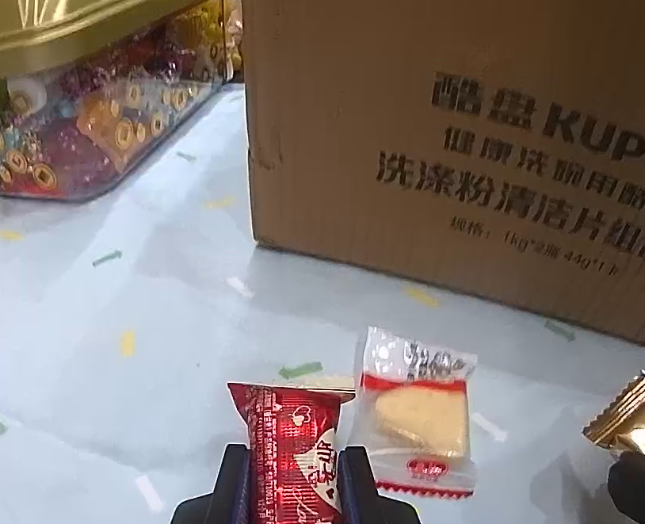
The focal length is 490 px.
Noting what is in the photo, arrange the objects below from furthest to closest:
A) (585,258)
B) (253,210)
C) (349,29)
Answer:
(253,210) > (585,258) > (349,29)

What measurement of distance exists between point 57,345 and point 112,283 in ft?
0.13

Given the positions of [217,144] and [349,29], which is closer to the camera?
[349,29]

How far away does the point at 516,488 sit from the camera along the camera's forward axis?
140mm

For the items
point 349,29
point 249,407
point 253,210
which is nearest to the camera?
point 249,407

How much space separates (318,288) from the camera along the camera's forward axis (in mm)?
206

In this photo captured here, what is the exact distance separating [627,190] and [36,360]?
234 mm

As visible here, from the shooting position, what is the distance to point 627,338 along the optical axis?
0.19 meters

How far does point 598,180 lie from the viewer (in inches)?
5.97

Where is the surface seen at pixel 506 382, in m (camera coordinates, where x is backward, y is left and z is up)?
(-0.173, -0.071, -0.044)

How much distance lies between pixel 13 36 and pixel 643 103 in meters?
0.27

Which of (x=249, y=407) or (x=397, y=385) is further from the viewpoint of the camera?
(x=397, y=385)

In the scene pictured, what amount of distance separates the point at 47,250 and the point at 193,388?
0.12m

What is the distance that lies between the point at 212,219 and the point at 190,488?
0.14 m

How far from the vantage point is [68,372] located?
0.17m

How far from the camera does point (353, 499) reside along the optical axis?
93 millimetres

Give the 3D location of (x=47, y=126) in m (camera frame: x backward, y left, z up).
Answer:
(-0.227, 0.146, 0.079)

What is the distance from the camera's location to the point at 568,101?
0.454 ft

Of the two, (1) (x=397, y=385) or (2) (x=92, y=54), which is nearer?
(1) (x=397, y=385)

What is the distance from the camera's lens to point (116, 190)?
0.26 metres

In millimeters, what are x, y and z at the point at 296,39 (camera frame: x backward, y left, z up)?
(-154, 8, 76)

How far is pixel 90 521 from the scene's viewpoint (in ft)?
0.41

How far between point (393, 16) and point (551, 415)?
0.15m
